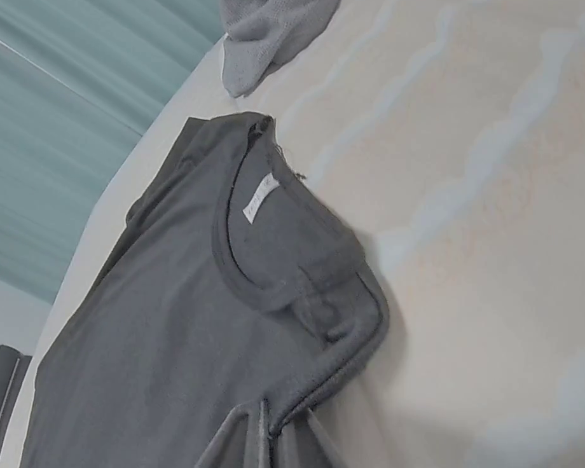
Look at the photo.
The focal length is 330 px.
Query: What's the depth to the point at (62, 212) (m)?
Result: ~1.727 m
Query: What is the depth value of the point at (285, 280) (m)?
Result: ~0.139 m
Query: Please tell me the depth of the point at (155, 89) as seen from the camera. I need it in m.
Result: ~1.447 m
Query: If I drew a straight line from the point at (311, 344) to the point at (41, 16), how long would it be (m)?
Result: ~1.826 m
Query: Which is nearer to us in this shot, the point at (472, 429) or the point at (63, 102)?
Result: the point at (472, 429)
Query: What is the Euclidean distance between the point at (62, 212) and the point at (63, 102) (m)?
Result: ~0.700 m
